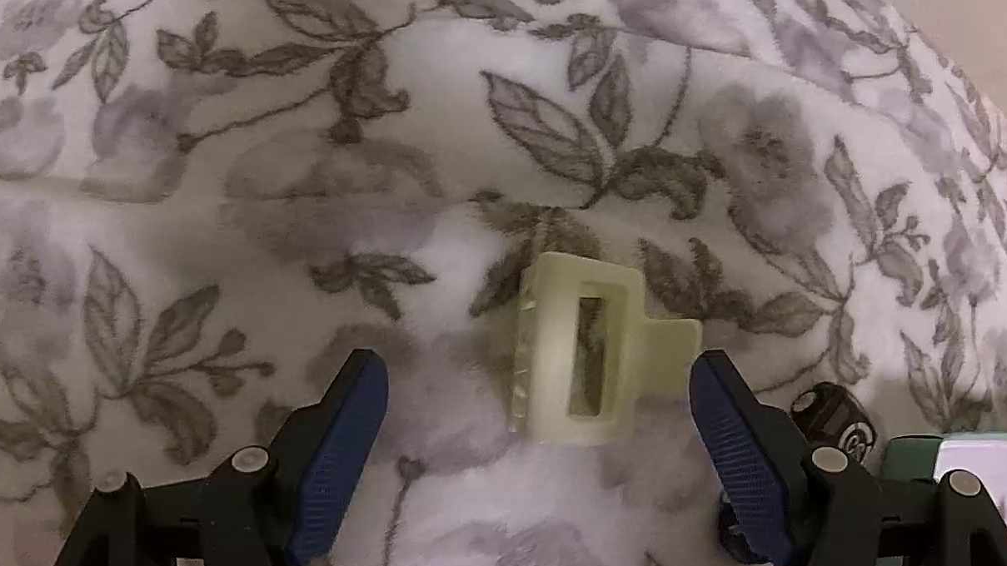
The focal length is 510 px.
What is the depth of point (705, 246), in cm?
17.1
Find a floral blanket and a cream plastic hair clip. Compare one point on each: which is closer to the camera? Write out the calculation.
Floral blanket: pixel (247, 79), depth ~ 15.8 cm
Cream plastic hair clip: pixel (590, 353), depth ~ 13.5 cm
Depths: 13.5 < 15.8
Closer: cream plastic hair clip
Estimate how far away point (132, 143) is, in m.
0.14
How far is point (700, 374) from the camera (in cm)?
10.7
